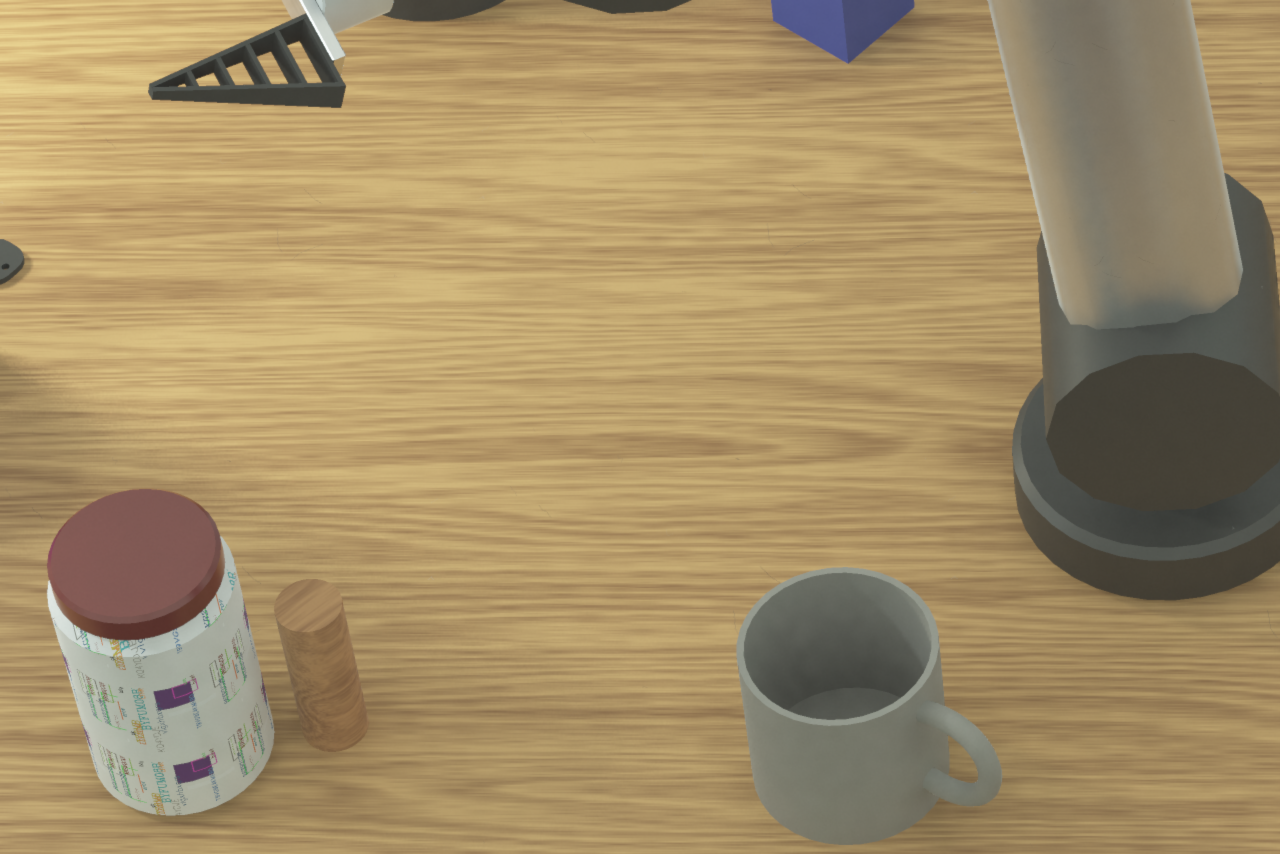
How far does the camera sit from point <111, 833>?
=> 2.30m.
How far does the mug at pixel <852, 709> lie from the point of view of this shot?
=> 2.30m.
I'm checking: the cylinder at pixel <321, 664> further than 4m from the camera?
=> No.
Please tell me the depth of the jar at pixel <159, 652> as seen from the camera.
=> 2.21m.
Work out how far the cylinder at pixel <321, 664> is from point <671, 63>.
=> 0.43m.
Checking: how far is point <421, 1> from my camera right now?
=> 2.60m.
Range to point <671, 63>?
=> 2.57m.
